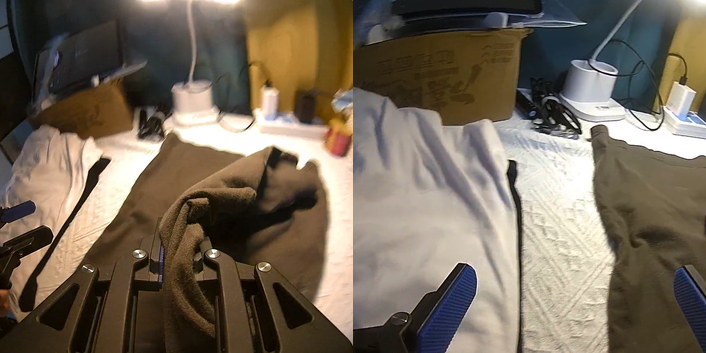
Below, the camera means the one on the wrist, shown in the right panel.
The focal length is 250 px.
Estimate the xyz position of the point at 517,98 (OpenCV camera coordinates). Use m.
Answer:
(-0.021, -0.122, 0.381)

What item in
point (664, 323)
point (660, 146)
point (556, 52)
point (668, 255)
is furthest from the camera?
point (556, 52)

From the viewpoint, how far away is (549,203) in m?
0.238

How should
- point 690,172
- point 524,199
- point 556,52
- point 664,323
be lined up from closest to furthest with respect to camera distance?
1. point 664,323
2. point 524,199
3. point 690,172
4. point 556,52

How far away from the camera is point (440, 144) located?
22.1 cm

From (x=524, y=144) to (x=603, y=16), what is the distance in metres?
0.250

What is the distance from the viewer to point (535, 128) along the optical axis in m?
0.338

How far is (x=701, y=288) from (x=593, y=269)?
12.0 centimetres

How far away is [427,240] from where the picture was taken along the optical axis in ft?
0.548

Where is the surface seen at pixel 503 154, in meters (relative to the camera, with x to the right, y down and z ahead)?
(-0.025, -0.021, 0.242)

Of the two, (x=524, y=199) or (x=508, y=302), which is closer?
(x=508, y=302)

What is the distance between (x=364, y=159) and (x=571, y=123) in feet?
0.867

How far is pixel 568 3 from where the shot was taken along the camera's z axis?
31.9cm

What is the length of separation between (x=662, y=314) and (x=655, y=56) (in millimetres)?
424

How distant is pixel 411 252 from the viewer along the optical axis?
0.155m

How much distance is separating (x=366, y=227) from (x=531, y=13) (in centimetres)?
27.7

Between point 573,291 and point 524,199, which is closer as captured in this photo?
point 573,291

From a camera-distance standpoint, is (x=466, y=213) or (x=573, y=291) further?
(x=466, y=213)

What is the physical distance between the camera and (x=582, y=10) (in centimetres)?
32.6

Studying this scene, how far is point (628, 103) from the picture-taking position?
447 mm

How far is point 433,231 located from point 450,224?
0.051ft

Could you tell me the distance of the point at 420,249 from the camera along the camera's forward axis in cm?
15.9

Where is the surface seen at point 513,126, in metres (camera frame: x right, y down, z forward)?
(-0.022, -0.068, 0.337)
